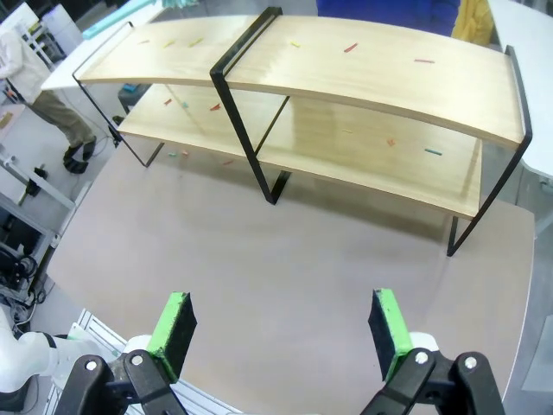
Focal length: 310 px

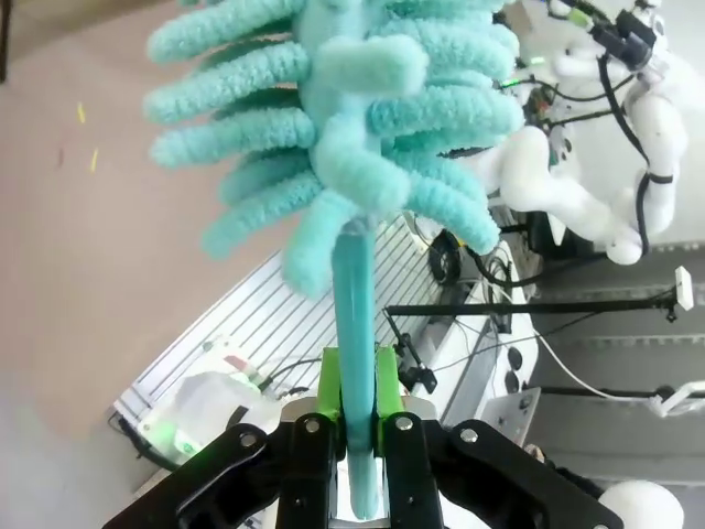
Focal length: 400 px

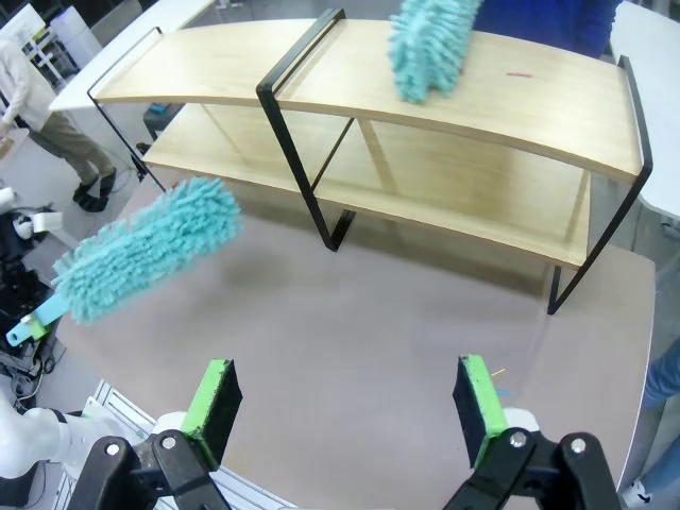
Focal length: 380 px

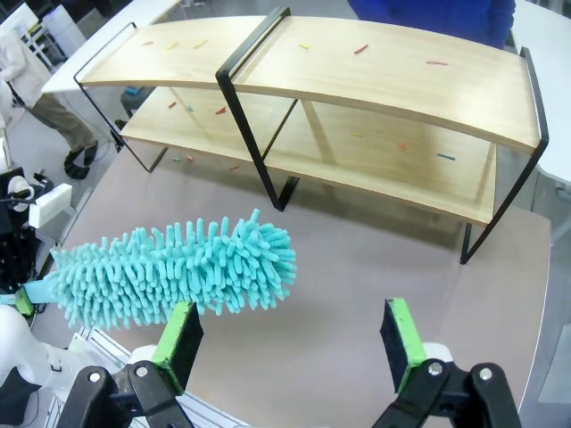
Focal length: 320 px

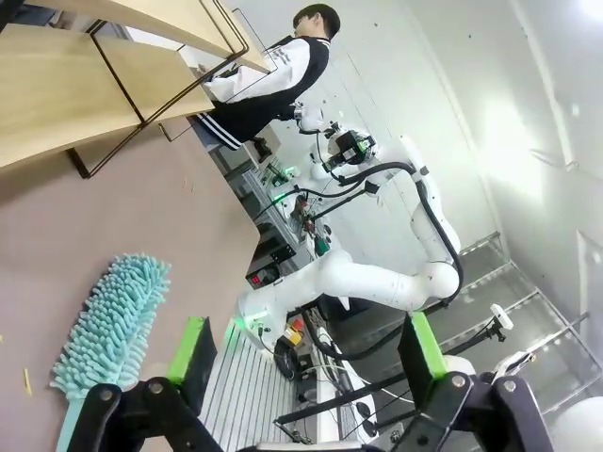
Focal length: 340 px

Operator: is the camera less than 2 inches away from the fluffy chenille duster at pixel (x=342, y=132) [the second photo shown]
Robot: Nope
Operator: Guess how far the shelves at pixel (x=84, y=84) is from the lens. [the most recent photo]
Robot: Approximately 14.3 inches
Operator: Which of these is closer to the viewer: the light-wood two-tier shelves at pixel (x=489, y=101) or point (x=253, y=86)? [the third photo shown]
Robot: The light-wood two-tier shelves at pixel (x=489, y=101)
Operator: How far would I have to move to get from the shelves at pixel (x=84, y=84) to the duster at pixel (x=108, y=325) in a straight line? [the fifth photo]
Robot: Approximately 12.8 inches
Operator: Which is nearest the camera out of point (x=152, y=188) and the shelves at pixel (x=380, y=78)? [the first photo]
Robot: The shelves at pixel (x=380, y=78)
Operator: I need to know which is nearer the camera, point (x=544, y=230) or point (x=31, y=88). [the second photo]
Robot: Point (x=31, y=88)
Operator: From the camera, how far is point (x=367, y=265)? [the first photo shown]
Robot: Approximately 22.9 inches
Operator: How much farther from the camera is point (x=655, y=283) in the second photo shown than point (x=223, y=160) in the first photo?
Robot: 80.7 inches
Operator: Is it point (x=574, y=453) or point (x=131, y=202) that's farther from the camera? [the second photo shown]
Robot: Point (x=574, y=453)
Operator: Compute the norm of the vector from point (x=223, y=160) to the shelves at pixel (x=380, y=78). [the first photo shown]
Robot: Approximately 20.2 inches
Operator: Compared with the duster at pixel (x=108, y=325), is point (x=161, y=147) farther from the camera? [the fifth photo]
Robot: Yep
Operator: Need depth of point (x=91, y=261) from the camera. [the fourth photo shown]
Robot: Approximately 11.9 inches
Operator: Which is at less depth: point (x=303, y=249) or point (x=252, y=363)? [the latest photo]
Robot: Point (x=252, y=363)
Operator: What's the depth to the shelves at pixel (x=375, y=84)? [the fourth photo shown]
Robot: Approximately 13.7 inches
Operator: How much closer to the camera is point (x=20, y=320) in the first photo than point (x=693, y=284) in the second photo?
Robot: 35.5 inches
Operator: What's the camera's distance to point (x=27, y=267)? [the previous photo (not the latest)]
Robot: Approximately 12.3 inches
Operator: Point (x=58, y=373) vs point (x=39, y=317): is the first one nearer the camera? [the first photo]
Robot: Yep
